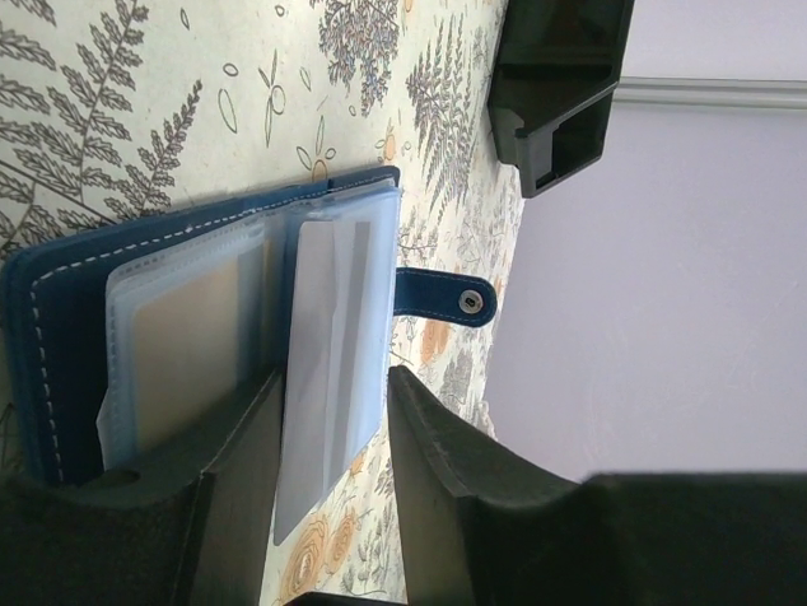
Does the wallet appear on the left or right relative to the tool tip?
Left.

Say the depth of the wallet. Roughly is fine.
10 centimeters.

